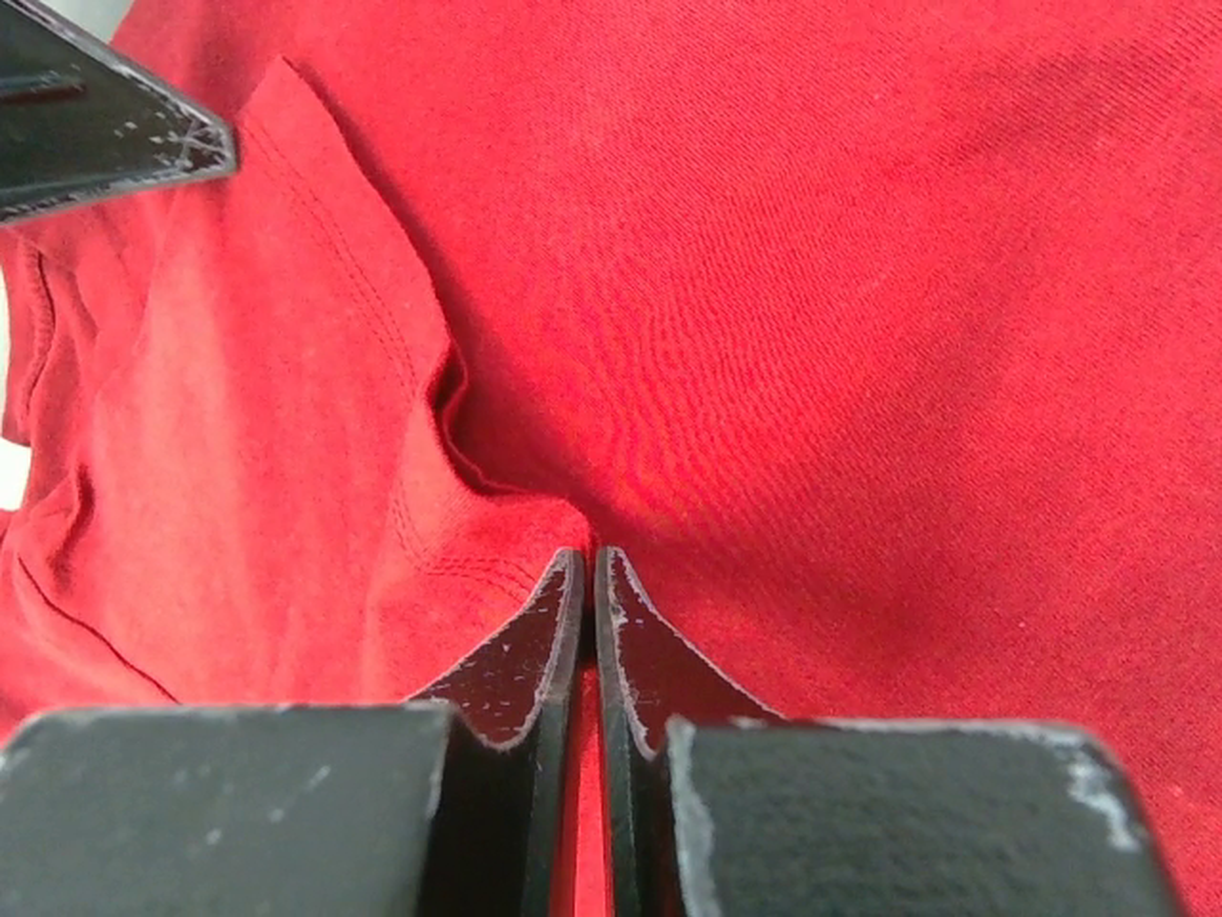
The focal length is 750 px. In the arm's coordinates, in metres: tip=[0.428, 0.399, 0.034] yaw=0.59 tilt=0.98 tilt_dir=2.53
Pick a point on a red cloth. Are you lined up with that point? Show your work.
Red cloth: at (829, 304)
Where the gripper would land if lowered straight down: (612, 562)
Error right in the image ≈ 0.044 m
Error up in the image ≈ 0.048 m
Image right, in the arm's axes = (cos(yaw), sin(yaw)) = (cos(0.59), sin(0.59)) = (0.831, 0.556)
Image up, in the arm's axes = (-sin(yaw), cos(yaw)) = (-0.556, 0.831)
Move = error right × image right + error up × image up = 0.044 × (0.831, 0.556) + 0.048 × (-0.556, 0.831) = (0.010, 0.064) m
Target = tip + move = (0.428, 0.399) + (0.010, 0.064) = (0.438, 0.463) m
Distance to move = √(0.010² + 0.064²) = 0.065 m
Lined up (within 0.02 m)? 0.065 ≥ 0.02, so no
